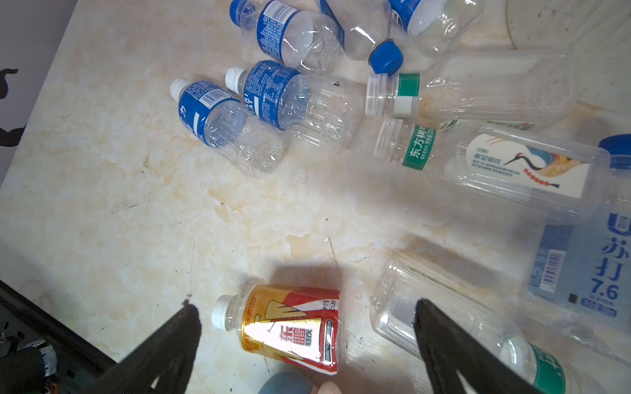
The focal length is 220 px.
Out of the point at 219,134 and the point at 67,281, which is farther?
the point at 67,281

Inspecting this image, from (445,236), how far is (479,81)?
0.459 feet

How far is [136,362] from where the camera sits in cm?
6.4

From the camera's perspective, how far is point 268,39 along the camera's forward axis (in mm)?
256

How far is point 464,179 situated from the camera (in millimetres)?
186

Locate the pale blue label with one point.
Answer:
(580, 266)

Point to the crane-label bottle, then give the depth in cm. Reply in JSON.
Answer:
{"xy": [525, 166], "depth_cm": 17.0}

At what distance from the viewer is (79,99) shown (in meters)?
0.380

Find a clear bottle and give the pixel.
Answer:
[418, 149]

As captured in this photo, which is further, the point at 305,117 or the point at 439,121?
the point at 305,117

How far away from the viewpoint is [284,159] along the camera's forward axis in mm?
281

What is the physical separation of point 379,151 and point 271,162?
0.127 m

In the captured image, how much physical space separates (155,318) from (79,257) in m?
0.161

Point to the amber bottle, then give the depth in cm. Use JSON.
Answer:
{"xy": [290, 327], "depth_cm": 19.5}

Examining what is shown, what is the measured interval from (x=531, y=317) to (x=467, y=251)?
2.81 inches

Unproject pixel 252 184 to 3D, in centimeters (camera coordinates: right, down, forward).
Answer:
(-6.9, -0.3, 28.6)

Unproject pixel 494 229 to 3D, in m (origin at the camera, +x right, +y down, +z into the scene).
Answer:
(0.188, 0.040, 0.220)

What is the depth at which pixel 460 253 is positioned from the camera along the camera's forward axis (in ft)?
0.733

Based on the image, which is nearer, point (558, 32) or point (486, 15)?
point (558, 32)

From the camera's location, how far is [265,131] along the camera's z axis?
26.7 cm

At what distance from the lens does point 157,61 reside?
35.2cm
